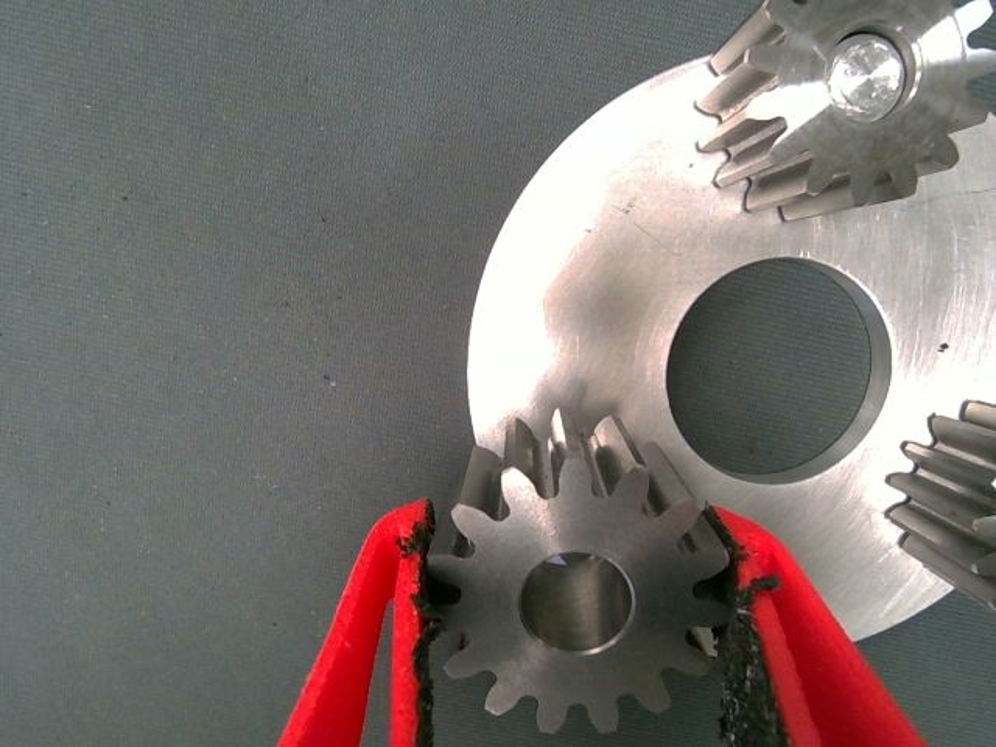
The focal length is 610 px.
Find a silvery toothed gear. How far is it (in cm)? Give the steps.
Location: (562, 615)
Edges: (431, 573), (718, 573)
Size in the image = 718 - 431 = 287 px
Real size ≈ 3.9 cm
Depth = focal length * real size / size in the image = 610 * 3.9 / 287 = 8.3 cm
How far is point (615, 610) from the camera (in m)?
0.084
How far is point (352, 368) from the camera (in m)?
0.137
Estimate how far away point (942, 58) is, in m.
0.095
